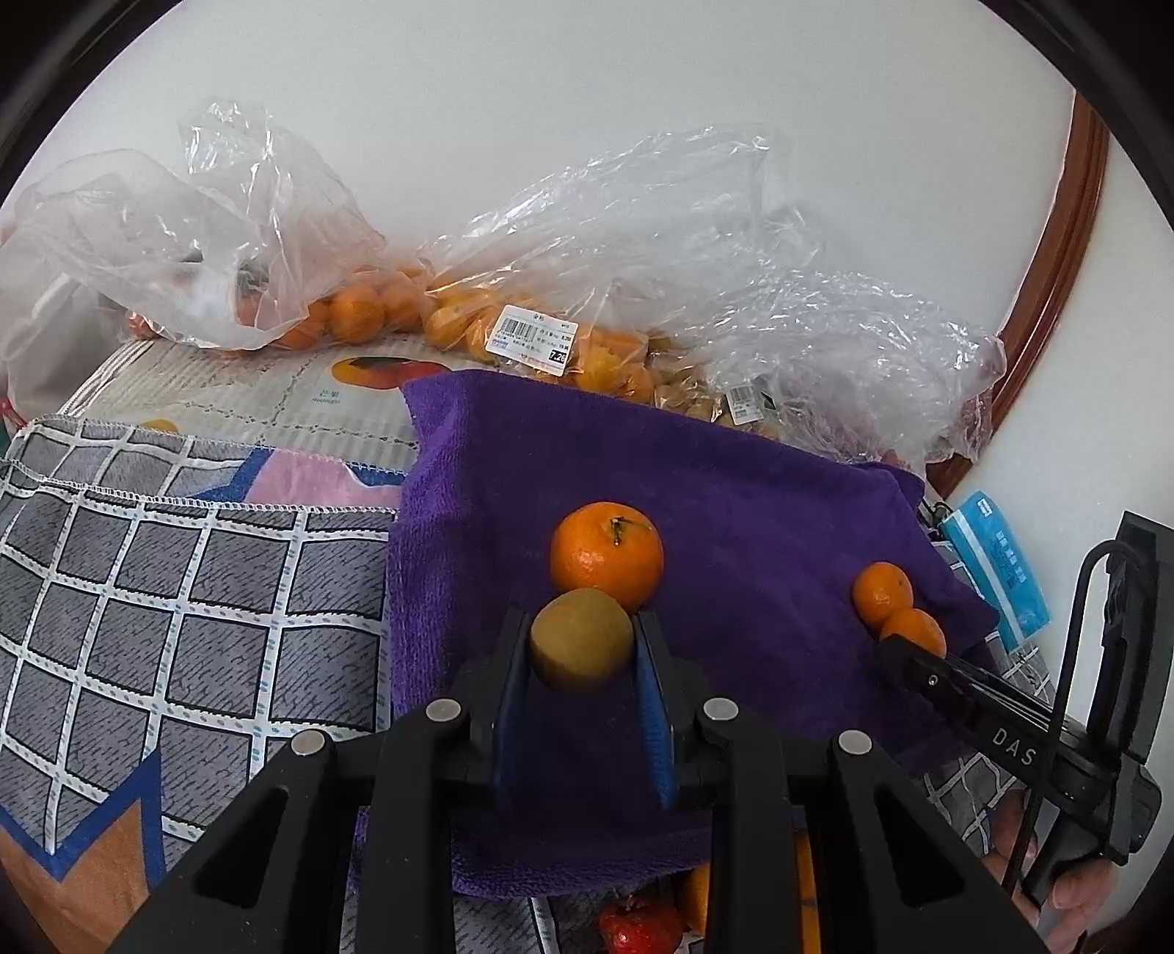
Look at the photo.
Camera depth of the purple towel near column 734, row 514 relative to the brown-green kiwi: farther.
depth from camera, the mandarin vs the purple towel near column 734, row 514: closer
